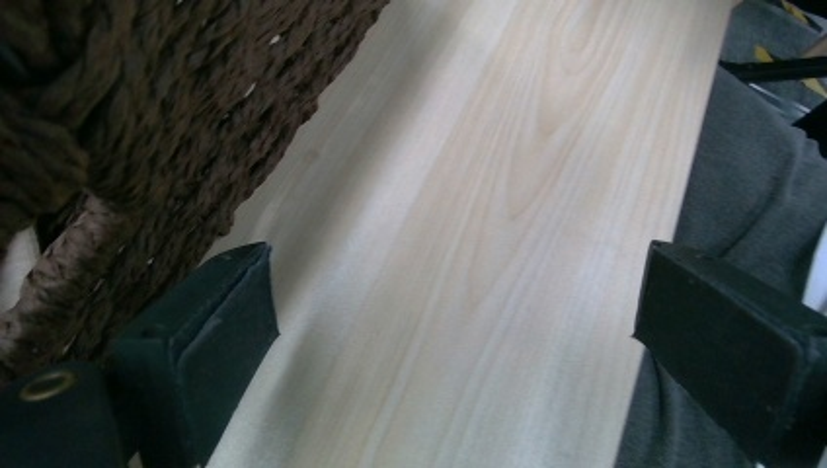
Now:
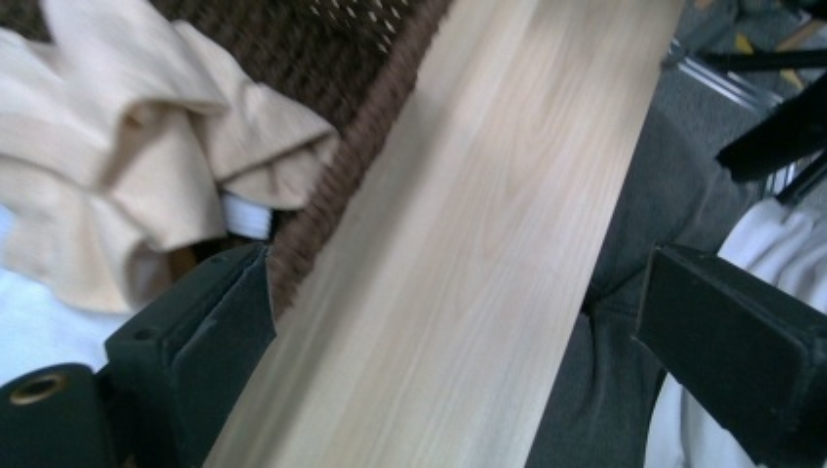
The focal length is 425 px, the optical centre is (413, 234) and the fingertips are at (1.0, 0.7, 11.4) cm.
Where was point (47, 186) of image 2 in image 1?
out of view
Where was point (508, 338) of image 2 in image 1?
[550, 343]
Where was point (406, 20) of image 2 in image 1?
out of view
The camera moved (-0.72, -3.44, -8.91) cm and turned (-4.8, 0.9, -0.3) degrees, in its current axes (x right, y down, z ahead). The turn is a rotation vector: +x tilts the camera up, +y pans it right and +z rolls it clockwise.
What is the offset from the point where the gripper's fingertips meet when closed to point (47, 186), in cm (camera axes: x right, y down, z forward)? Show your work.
Same point in image 1: out of view, so can't triangulate
Estimated depth ≈ 17.0 cm
Right of the camera ≈ -14.8 cm
Down from the camera ≈ -2.0 cm
Offset = (right, down, depth) - fingertips = (-14.8, -2.0, 17.0) - (1.0, 0.7, 11.4) = (-15.8, -2.7, 5.6) cm
Would the fingertips close on that exact spot? no
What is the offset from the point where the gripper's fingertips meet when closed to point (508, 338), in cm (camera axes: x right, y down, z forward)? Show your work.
Same point in image 1: (550, 343)
Lens distortion: small
With the camera's turn undone = (550, 343) rotated by (4.8, -0.9, 0.3) degrees = (540, 306)
Parallax in x = 540 - 508 = 32 px
Pixels from centre = 540 - 413 = 127 px
Depth = (focal length * move right - pixels from centre * move ahead) / parallax = (425 * (-0.72) - 127 * (-8.91)) / 32 = (-306 - (-1131.57)) / 32 = 825.57 / 32 = 25.8 cm
Right of the camera = (x - centre x) * depth / focal length = (508 - 413) * 25.8 / 425 = 5.8 cm
Down from the camera = (y - centre y) * depth / focal length = (338 - 234) * 25.8 / 425 = 6.3 cm
Offset = (right, down, depth) - fingertips = (5.8, 6.3, 25.8) - (1.0, 0.7, 11.4) = (4.8, 5.6, 14.4) cm
Would the fingertips close on that exact spot? no
